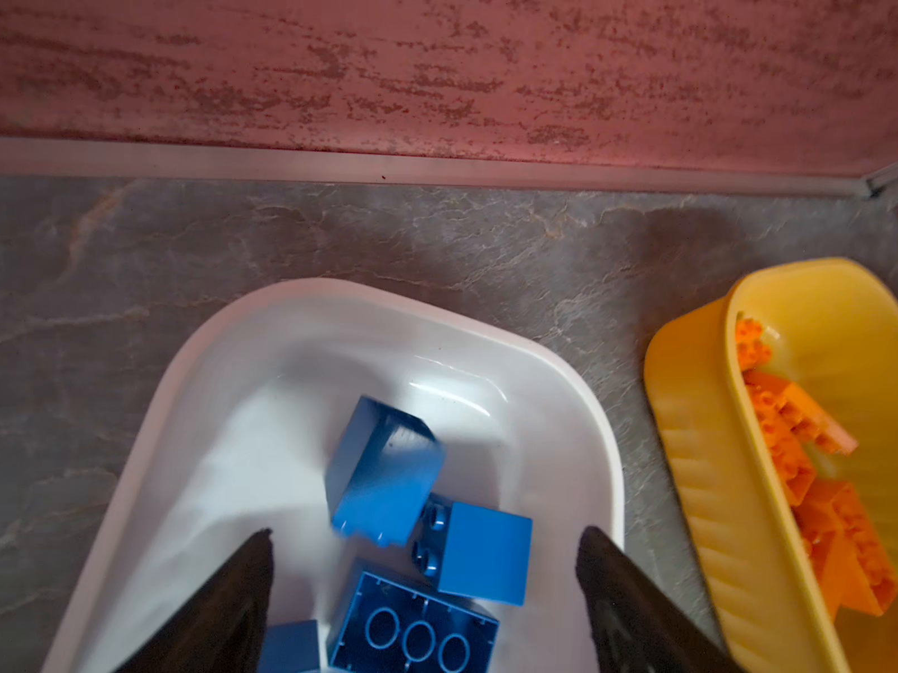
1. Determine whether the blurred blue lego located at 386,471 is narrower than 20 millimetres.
No
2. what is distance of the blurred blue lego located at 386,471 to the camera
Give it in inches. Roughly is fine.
Roughly 6 inches.
